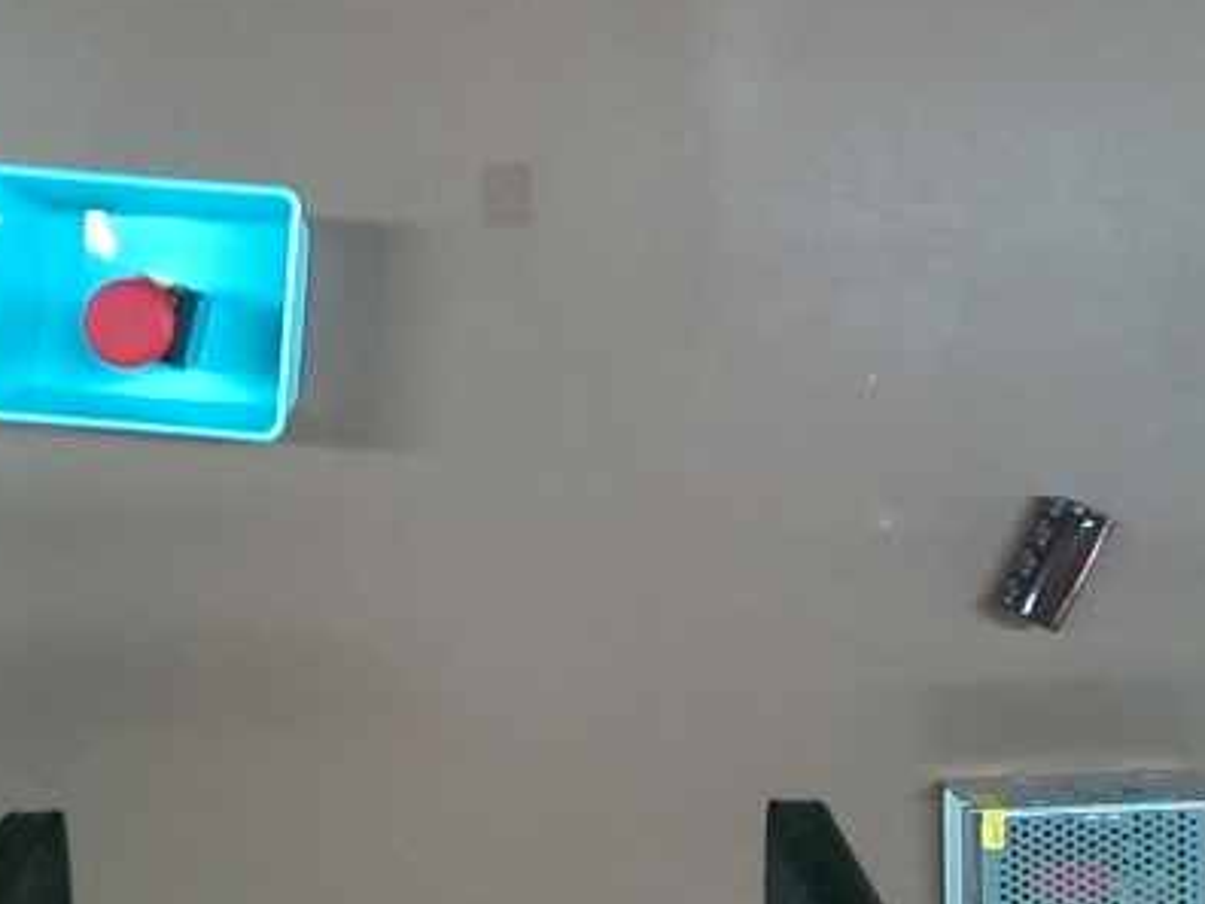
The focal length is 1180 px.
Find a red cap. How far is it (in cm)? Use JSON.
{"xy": [129, 315], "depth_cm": 49.7}
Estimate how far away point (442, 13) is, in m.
0.568
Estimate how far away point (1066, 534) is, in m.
0.559
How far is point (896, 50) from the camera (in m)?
0.569
